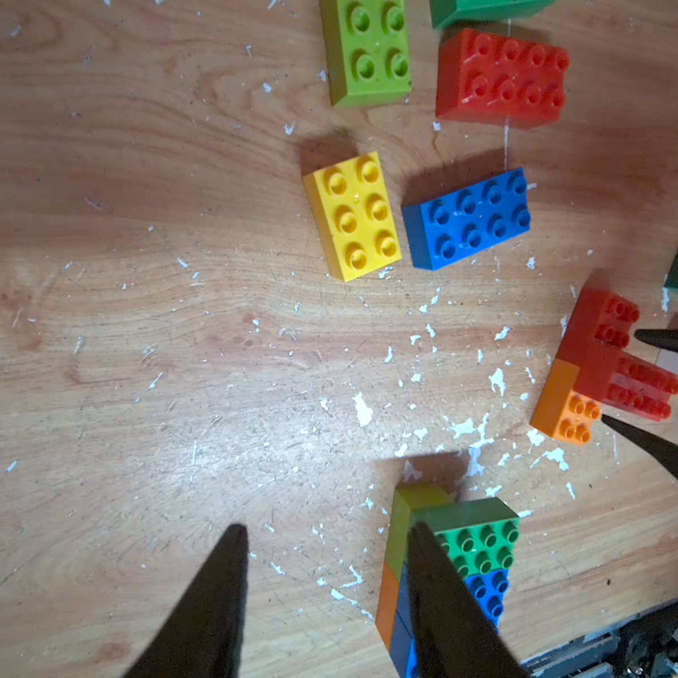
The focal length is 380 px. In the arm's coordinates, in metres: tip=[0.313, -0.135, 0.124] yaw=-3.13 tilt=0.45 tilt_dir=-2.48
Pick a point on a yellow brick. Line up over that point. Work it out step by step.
Yellow brick: pixel (346, 189)
Going straight down, the gripper lands at: (251, 393)
Offset right in the image ≈ 0.041 m
Offset up in the image ≈ 0.092 m
Image right, in the arm's axes = (cos(yaw), sin(yaw)) = (cos(-3.13), sin(-3.13)) = (-1.000, -0.012)
Image up, in the arm's axes = (-sin(yaw), cos(yaw)) = (0.012, -1.000)
Move = offset right × image right + offset up × image up = 0.041 × (-1.000, -0.012) + 0.092 × (0.012, -1.000) = (-0.040, -0.092) m
Goal = tip + move = (0.313, -0.135) + (-0.040, -0.092) = (0.273, -0.227) m
Length of the move = √((-0.040)² + (-0.092)²) = 0.100 m
Lined up before moving (within 0.02 m)? 0.100 ≥ 0.02, so no
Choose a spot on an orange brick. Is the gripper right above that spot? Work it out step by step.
Orange brick: pixel (564, 415)
Going straight down, the gripper lands at: (251, 393)
Offset right in the image ≈ 0.197 m
Offset up in the image ≈ -0.033 m
Image right, in the arm's axes = (cos(yaw), sin(yaw)) = (cos(-3.13), sin(-3.13)) = (-1.000, -0.012)
Image up, in the arm's axes = (-sin(yaw), cos(yaw)) = (0.012, -1.000)
Move = offset right × image right + offset up × image up = 0.197 × (-1.000, -0.012) + (-0.033) × (0.012, -1.000) = (-0.197, 0.031) m
Goal = tip + move = (0.313, -0.135) + (-0.197, 0.031) = (0.116, -0.104) m
Length of the move = √((-0.197)² + 0.031²) = 0.199 m
Lined up (within 0.02 m)? 0.199 ≥ 0.02, so no
